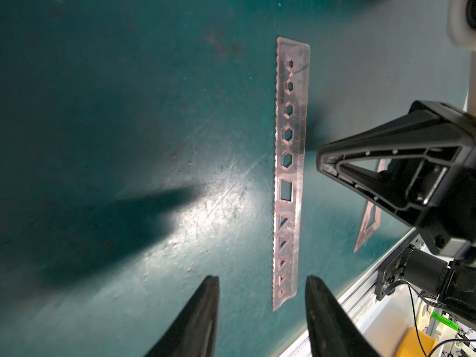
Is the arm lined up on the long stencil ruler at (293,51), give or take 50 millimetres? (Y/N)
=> N
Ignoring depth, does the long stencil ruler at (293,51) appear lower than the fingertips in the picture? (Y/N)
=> N
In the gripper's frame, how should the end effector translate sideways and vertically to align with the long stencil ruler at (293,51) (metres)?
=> 0.020 to the right / 0.096 up
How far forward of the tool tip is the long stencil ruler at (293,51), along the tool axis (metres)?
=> 0.096
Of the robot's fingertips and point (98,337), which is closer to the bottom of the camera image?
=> point (98,337)
